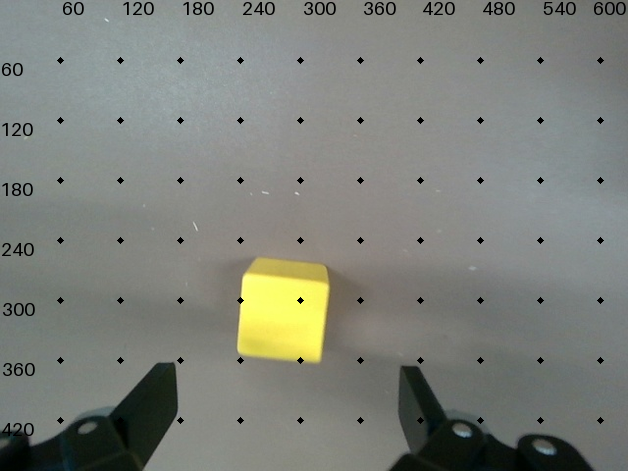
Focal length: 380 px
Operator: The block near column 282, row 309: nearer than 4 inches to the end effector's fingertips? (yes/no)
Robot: yes
